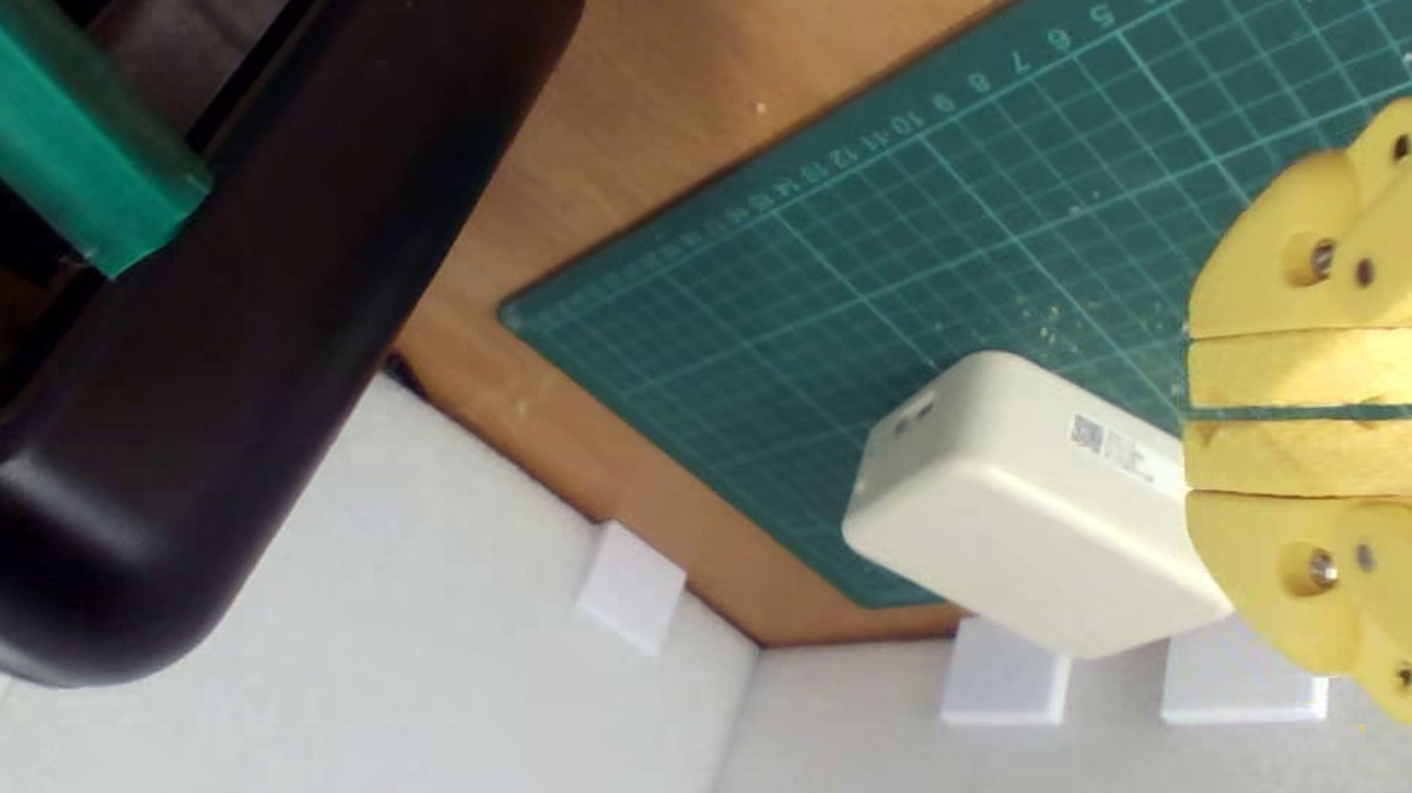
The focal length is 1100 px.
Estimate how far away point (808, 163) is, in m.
0.418
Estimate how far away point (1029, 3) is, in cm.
33.3
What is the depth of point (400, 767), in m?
0.641
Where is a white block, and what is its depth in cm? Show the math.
Position in the image: (1004, 688)
Opposite edges: (950, 668), (1067, 687)
Apparent span = sqrt((1067 - 950)**2 + (687 - 668)**2) = 119 px
Physical span ~ 6.8 cm
Depth = focal length * physical span / apparent span = 1100 * 6.8 / 119 = 62.9 cm
